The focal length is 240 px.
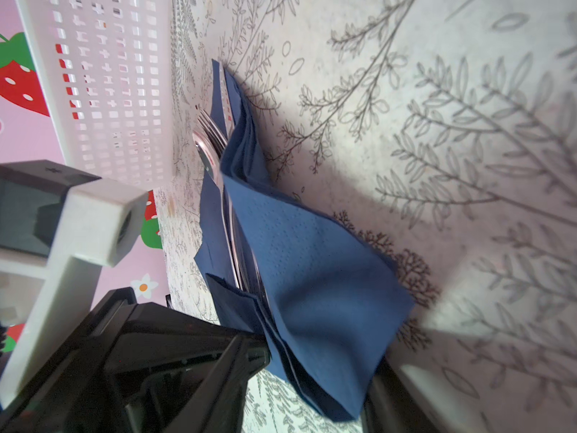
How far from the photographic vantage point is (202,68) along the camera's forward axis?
0.672 feet

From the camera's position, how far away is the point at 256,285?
166mm

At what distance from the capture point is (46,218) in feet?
0.319

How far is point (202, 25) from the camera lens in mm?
190

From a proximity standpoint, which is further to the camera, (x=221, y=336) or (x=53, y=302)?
(x=221, y=336)

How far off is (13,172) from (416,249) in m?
0.142

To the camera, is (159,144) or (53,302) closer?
(53,302)

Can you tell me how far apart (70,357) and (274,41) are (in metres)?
0.167

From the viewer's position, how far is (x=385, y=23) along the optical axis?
2.70 inches

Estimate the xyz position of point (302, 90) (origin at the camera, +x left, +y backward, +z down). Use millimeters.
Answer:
(-6, -104, -51)

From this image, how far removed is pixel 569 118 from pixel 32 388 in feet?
0.609

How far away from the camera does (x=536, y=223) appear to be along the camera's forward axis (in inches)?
1.90

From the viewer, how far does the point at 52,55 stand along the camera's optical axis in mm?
203

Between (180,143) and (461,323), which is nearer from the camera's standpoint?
(461,323)

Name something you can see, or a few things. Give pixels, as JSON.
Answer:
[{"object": "paper napkin", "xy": [308, 254]}]

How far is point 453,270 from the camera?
0.063m

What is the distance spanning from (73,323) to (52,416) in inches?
1.70

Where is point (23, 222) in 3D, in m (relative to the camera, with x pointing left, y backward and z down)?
(0.098, -0.096, 0.002)
